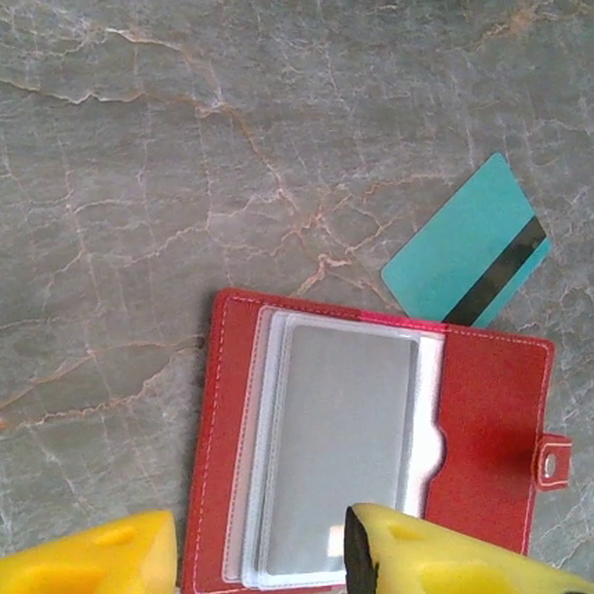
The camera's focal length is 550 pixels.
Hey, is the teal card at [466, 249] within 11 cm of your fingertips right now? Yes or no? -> No.
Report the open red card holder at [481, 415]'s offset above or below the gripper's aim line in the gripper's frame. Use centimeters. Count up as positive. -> -6
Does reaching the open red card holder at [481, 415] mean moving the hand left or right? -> right
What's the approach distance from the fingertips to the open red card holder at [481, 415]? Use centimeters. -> 12
